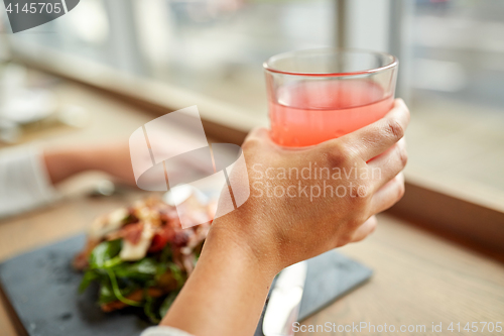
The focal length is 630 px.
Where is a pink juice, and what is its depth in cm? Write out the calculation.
Position in the image: (325, 110)
Edge pixels: (271, 122), (392, 96)
Span in pixels = sqrt((392 - 271)^2 + (122 - 96)^2) = 124 px
True span: about 7.5 cm
Depth = focal length * true span / span in pixels = 630 * 7.5 / 124 = 38.1 cm
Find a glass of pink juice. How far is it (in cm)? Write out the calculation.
Position in the image: (327, 93)
Edge pixels: (269, 108), (396, 75)
Span in pixels = sqrt((396 - 269)^2 + (108 - 75)^2) = 131 px
True span: about 8.0 cm
Depth = focal length * true span / span in pixels = 630 * 8.0 / 131 = 38.5 cm
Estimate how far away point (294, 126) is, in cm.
38.9
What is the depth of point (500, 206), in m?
0.489
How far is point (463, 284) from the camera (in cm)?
46.0
